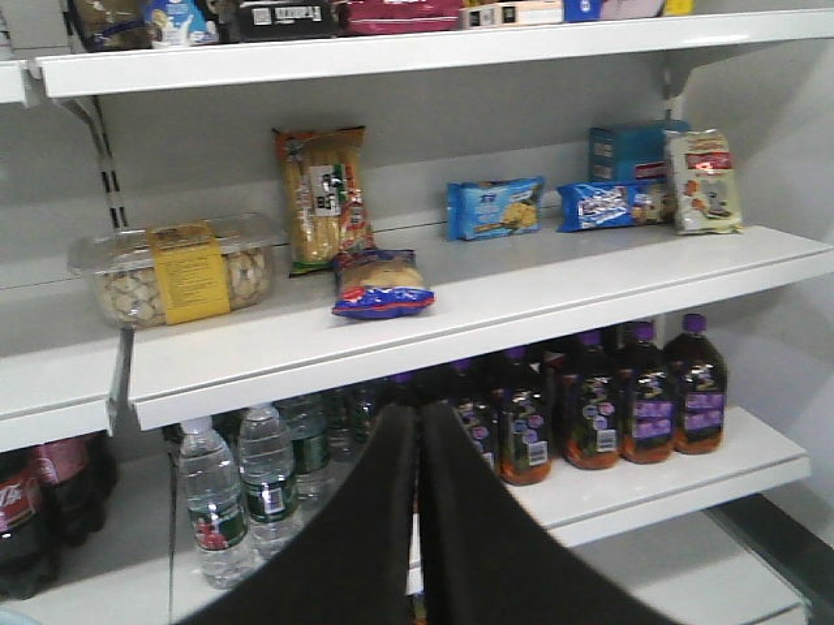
Input: Considering only width, is the yellow label narrow enough to pass between fingers opened to 0.03 m?
(A) Yes (B) No
Output: B
Input: In the image, is the yellow label up or down from the coke?
(A) down (B) up
Output: B
Input: In the wrist camera image, does the coke need to be moved right or left to be at the yellow label?
(A) left (B) right
Output: B
